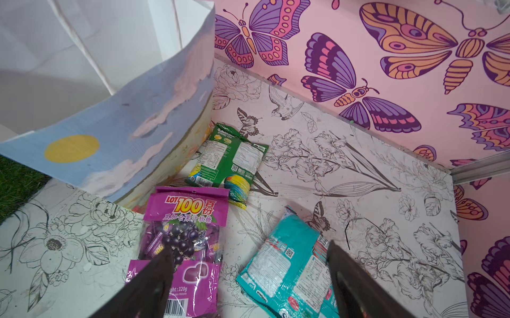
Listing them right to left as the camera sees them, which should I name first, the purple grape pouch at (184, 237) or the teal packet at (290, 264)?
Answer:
The teal packet
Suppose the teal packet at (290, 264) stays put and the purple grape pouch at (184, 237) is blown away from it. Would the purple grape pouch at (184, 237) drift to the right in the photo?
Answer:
No
